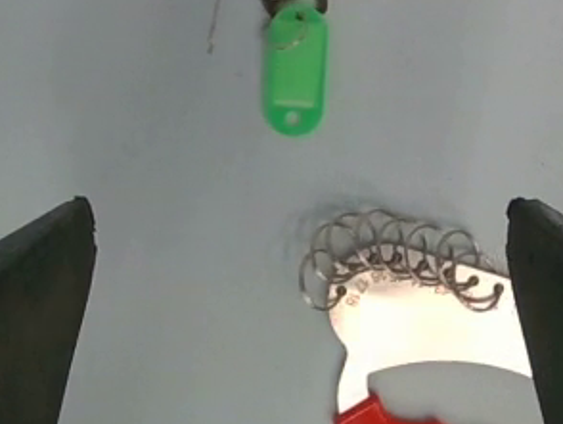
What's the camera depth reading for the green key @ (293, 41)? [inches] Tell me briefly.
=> Somewhere near 10.7 inches.
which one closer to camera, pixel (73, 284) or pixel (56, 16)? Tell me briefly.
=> pixel (73, 284)
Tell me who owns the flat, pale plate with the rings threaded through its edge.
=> I can't tell who owns the plate from this photo.
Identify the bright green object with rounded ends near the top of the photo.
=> It looks like a plastic key tag.
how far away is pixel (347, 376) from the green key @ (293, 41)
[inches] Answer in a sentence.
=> My estimate is 5.0 inches.
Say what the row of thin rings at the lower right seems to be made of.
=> The rings seem to be made of metal wire.
